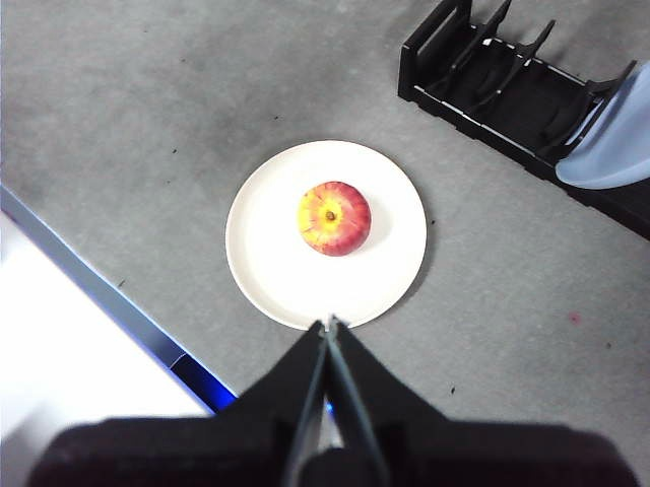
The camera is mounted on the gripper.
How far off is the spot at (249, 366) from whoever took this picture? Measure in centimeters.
about 44.3 cm
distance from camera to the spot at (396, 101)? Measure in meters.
about 0.522 m
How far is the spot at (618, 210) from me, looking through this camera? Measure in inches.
about 17.5 in
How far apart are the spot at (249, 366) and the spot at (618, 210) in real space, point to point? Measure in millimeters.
about 387 mm
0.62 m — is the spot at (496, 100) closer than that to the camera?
yes
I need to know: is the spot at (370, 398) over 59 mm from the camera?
yes
